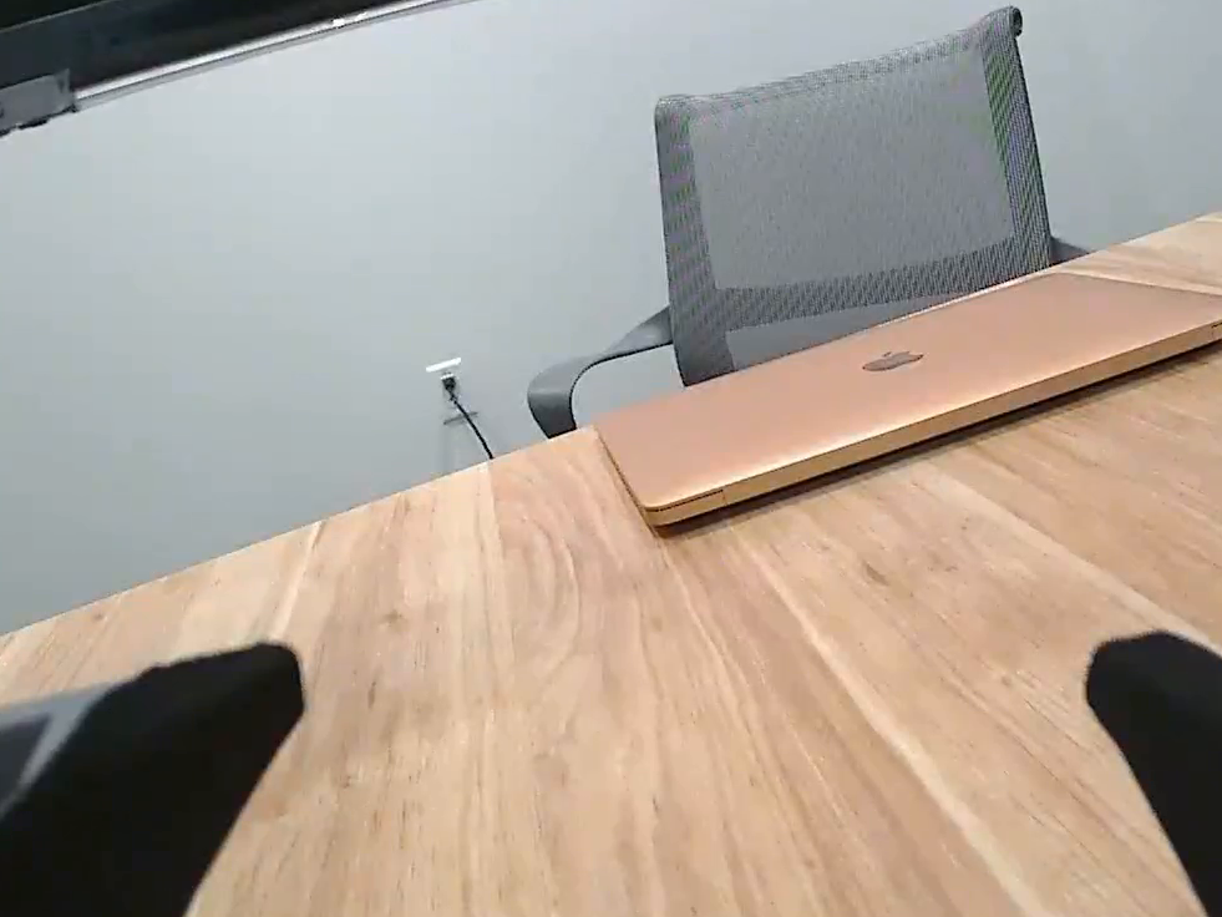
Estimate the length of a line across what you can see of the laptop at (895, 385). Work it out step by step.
Real span: about 30.9 cm
Opposite edges: (621, 475), (1189, 289)
Span in pixels = sqrt((1189 - 621)^2 + (475 - 289)^2) = 598 px
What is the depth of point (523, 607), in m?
0.476
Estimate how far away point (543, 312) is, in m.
2.512
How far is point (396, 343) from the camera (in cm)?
245.1
